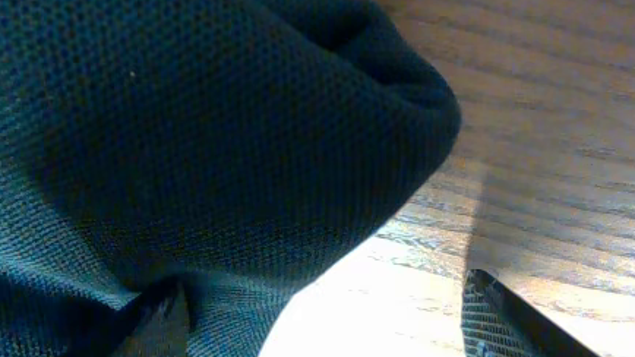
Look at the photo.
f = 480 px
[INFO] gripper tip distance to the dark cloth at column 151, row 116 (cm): 5.1
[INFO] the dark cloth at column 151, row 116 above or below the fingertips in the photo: above
